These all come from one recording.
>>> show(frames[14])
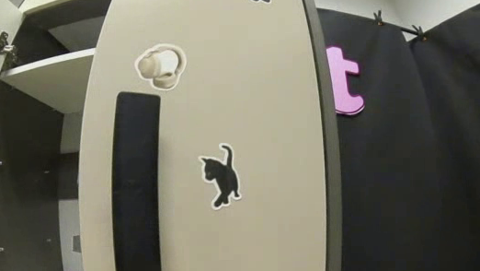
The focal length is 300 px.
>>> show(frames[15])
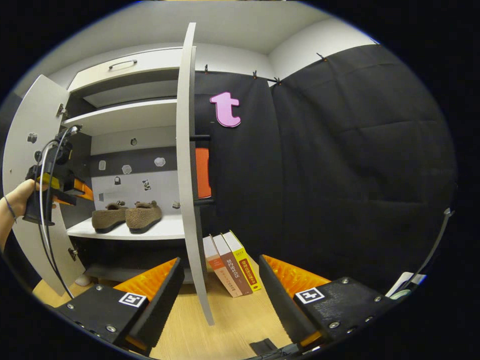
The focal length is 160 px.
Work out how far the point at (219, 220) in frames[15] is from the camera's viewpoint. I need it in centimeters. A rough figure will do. The point at (219, 220) in frames[15] sits about 89 cm away.
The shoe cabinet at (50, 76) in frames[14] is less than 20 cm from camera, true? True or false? False.
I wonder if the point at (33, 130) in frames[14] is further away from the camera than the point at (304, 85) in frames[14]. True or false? True.
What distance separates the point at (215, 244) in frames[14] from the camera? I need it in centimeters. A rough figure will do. 25 cm or so.
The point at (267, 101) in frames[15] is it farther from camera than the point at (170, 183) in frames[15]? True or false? True.
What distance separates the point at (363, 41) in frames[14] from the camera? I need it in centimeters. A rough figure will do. Roughly 101 cm from the viewpoint.
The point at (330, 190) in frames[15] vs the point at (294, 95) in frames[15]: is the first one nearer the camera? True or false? True.
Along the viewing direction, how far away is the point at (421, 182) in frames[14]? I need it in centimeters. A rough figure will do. Roughly 82 cm.
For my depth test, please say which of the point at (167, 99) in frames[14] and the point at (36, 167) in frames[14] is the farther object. The point at (36, 167) in frames[14], it's more distant.
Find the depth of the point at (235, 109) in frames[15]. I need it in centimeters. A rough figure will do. Its depth is about 93 cm.
